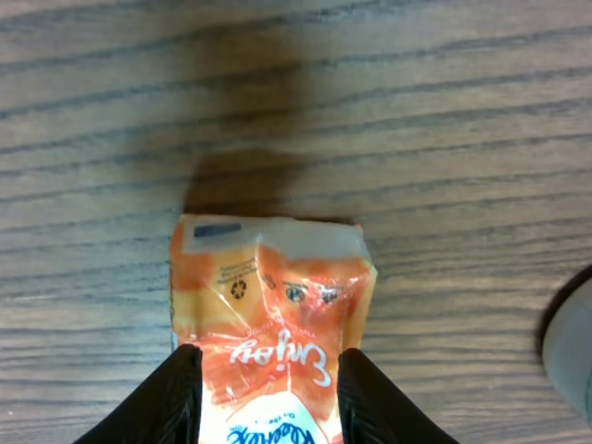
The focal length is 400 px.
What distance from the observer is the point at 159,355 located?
0.437ft

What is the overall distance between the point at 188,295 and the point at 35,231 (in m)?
0.053

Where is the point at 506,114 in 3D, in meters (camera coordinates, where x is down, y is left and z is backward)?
(-0.030, -0.058, -0.113)

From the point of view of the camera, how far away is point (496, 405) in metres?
0.163

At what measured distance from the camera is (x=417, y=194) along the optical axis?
12.0 cm

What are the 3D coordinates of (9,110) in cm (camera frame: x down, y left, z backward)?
(-2.8, 7.3, -9.6)

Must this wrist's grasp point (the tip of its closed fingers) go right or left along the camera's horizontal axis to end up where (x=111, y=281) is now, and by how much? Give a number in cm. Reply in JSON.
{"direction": "left", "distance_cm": 5.1}

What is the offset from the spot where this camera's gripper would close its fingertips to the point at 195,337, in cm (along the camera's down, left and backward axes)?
(-0.6, 1.9, -0.2)

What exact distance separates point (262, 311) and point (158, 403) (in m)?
0.037

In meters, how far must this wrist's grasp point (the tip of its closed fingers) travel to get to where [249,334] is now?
0.009

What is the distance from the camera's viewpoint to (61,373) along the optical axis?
132mm

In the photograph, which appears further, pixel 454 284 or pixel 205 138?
pixel 454 284

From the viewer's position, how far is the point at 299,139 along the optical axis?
4.29 inches

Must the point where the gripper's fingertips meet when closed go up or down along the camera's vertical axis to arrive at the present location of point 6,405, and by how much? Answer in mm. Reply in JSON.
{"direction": "down", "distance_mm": 30}

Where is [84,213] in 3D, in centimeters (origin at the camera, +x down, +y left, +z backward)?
(-0.2, 6.0, -11.0)

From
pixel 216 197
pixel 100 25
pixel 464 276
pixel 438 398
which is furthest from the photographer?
pixel 438 398

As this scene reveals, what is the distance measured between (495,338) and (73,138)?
0.499ft

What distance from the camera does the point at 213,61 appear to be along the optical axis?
0.322 feet

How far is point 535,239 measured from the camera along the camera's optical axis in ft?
0.432

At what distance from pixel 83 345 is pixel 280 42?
0.112 m

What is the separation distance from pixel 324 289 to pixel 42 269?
0.278 ft

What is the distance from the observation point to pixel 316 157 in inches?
4.40

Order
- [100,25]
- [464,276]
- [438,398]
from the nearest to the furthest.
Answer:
[100,25]
[464,276]
[438,398]

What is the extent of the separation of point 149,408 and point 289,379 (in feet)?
0.150

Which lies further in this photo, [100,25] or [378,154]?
[378,154]

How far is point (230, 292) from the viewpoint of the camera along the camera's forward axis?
95 mm
